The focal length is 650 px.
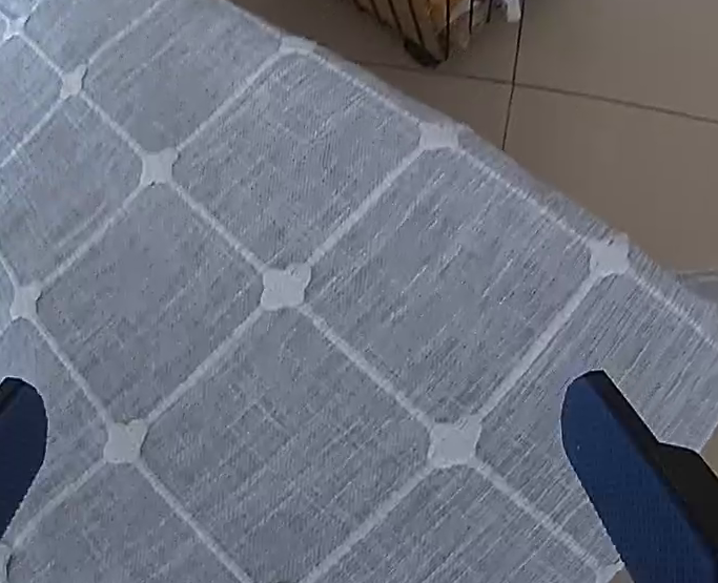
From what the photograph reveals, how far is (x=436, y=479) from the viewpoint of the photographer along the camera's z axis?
0.179 metres

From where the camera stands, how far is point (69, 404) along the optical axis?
20.5 cm

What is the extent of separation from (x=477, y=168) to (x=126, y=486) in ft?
0.502

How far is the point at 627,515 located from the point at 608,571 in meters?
0.097

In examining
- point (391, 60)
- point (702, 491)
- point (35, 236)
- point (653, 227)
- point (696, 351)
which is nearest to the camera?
point (702, 491)

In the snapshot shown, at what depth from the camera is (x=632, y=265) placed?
187mm

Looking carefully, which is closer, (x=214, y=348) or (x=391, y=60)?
(x=214, y=348)

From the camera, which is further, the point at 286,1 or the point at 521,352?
the point at 286,1

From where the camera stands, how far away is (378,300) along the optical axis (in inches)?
7.78

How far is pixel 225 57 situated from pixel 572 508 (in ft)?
0.667

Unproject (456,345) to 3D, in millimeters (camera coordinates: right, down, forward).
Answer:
(29, 16, 190)

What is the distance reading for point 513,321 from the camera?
189 millimetres

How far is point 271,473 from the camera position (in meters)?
0.187

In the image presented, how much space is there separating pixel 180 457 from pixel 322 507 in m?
0.047

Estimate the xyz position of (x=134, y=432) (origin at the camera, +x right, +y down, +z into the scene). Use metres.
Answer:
(-0.071, 0.047, 0.198)

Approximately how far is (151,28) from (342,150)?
11.1 centimetres

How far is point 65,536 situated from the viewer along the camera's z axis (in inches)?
7.49

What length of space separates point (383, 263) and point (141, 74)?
0.132 meters

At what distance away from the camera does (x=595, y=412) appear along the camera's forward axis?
0.337 ft

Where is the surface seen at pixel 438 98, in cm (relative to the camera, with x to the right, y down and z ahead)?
(7.7, -18.0, 58.6)

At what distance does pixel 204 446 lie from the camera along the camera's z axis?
7.57 inches

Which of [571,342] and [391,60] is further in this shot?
[391,60]

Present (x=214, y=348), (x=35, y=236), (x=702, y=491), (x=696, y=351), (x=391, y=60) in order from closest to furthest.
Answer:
(x=702, y=491)
(x=696, y=351)
(x=214, y=348)
(x=35, y=236)
(x=391, y=60)
